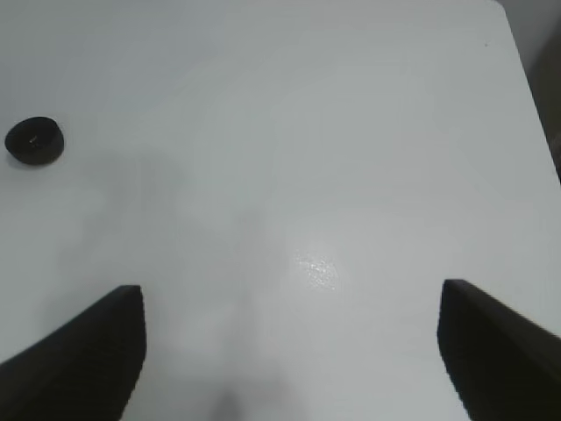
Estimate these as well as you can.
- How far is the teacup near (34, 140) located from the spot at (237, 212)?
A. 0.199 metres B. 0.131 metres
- A
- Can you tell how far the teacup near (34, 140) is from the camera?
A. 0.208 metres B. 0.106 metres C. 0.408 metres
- C
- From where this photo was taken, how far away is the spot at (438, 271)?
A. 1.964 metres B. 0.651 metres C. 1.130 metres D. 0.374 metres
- D
